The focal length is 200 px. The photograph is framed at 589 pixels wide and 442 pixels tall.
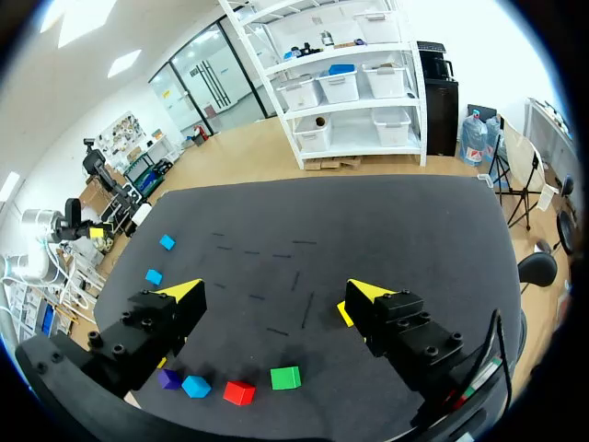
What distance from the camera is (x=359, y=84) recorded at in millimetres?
1276

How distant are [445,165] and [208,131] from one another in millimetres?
4581

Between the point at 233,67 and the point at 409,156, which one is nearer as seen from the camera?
the point at 409,156

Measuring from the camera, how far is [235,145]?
3096 millimetres

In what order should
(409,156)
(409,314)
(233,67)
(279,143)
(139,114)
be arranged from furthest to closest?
(139,114)
(233,67)
(279,143)
(409,156)
(409,314)

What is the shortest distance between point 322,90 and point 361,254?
4.922 feet

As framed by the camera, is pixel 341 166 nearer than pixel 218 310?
No

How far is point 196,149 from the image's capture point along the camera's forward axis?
13.259 feet

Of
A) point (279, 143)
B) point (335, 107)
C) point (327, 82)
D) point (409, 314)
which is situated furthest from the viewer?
point (279, 143)

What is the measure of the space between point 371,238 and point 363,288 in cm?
22.9

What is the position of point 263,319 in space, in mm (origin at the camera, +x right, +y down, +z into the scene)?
(-28, 162, 270)

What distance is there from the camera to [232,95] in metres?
3.267

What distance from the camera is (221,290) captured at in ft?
1.103

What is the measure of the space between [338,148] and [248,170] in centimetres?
114.0

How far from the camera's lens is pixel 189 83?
10.536 feet

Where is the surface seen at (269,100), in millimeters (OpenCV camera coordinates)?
(-233, -2104, 3157)

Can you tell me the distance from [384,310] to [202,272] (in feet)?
1.297

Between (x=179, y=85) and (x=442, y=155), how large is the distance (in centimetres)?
494.4

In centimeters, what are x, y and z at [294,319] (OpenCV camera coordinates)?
(1.8, 15.4, 25.4)

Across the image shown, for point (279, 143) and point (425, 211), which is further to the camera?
point (279, 143)

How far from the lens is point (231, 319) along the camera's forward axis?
286 millimetres

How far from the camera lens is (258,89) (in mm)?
3041

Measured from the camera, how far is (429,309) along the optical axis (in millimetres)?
180
